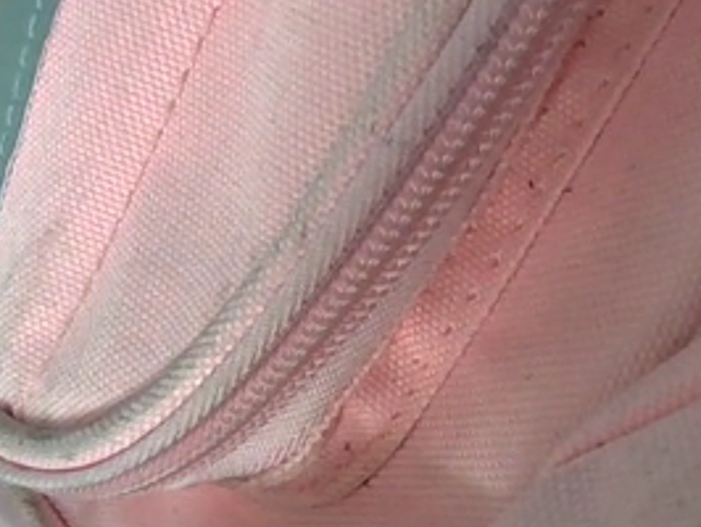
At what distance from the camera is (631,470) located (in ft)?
0.230

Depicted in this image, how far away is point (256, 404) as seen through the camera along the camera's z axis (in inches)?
4.26

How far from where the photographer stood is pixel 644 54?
0.293 ft

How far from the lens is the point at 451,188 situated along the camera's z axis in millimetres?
92

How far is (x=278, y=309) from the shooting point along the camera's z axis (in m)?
0.101

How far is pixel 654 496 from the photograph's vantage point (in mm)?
67

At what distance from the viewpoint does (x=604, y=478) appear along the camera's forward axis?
0.234 ft
